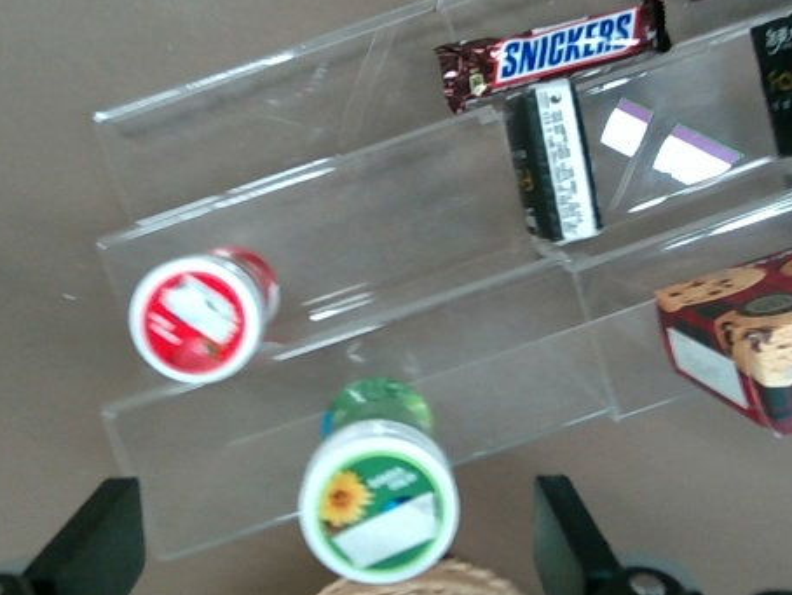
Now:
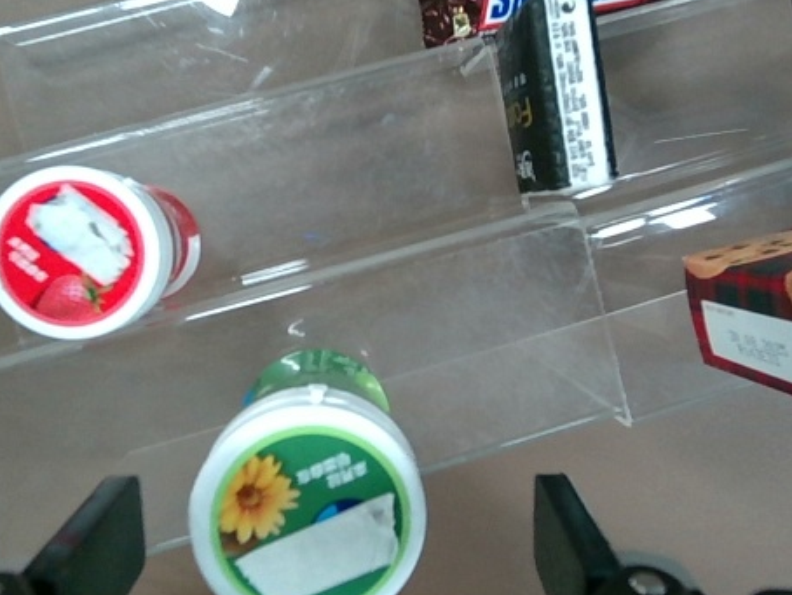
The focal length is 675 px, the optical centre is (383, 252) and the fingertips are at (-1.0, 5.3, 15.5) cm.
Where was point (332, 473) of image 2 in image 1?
[392, 480]
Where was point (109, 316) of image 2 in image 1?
[224, 366]
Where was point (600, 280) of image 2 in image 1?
[594, 310]
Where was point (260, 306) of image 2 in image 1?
[331, 346]
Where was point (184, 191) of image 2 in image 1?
[261, 248]
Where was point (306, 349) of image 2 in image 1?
[366, 378]
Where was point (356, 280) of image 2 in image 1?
[401, 323]
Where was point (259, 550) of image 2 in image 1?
[347, 531]
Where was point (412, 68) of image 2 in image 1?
[438, 135]
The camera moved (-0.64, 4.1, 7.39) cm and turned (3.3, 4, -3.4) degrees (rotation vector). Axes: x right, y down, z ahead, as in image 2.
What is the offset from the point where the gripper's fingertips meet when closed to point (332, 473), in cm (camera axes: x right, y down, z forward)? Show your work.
In image 1: (392, 480)
Lens distortion: small
With the camera's turn undone = (392, 480) rotated by (-3.3, -4, 3.4) degrees = (329, 524)
Parallax in y = 524 - 473 = 51 px
Pixels from centre = 524 - 252 = 272 px
Depth = (focal length * move down - pixels from centre * move ahead) / parallax = (675 * 4.1 - 272 * 7.39) / 51 = (2767.5 - 2010.08) / 51 = 757.42 / 51 = 14.9 cm
Right of the camera = (x - centre x) * depth / focal length = (332 - 383) * 14.9 / 675 = -1.1 cm
Down from the camera = (y - centre y) * depth / focal length = (473 - 252) * 14.9 / 675 = 4.9 cm
From the fingertips = (right, down, depth) - fingertips = (-1.1, 4.9, 14.9) - (-1.0, 5.3, 15.5) = (-0.1, -0.4, -0.6) cm
If I closed now, would that point be between the fingertips? yes
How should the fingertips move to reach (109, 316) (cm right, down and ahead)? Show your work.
In image 1: (224, 366)
Lens distortion: small
With the camera's turn undone = (224, 366) rotated by (-3.3, -4, 3.4) degrees = (163, 398)
Parallax in y = 398 - 316 = 82 px
Pixels from centre = 398 - 252 = 146 px
Depth = (focal length * move down - pixels from centre * move ahead) / parallax = (675 * 4.1 - 146 * 7.39) / 82 = (2767.5 - 1078.94) / 82 = 1688.56 / 82 = 20.6 cm
Right of the camera = (x - centre x) * depth / focal length = (109 - 383) * 20.6 / 675 = -8.4 cm
Down from the camera = (y - centre y) * depth / focal length = (316 - 252) * 20.6 / 675 = 2.0 cm
From the fingertips = (right, down, depth) - fingertips = (-8.4, 2.0, 20.6) - (-1.0, 5.3, 15.5) = (-7.4, -3.3, 5.1) cm
If I closed now, would that point be between the fingertips? no
